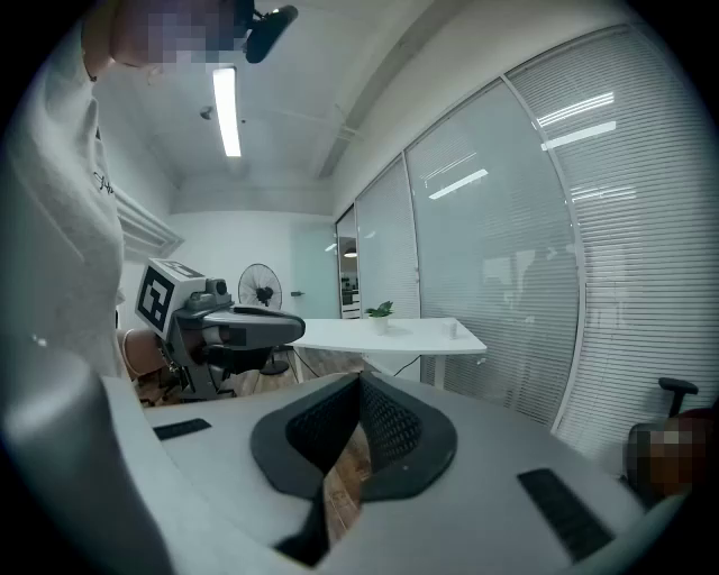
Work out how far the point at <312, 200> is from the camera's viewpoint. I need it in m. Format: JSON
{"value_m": 2.96}

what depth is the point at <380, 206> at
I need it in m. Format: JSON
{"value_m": 1.81}

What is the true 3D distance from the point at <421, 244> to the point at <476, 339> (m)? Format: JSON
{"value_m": 0.92}

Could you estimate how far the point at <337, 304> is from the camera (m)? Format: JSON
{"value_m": 3.10}

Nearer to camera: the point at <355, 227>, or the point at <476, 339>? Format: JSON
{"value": "point at <476, 339>"}

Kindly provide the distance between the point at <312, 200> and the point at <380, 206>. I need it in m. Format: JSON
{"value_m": 1.77}

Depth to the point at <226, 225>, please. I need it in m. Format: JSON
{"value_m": 2.30}

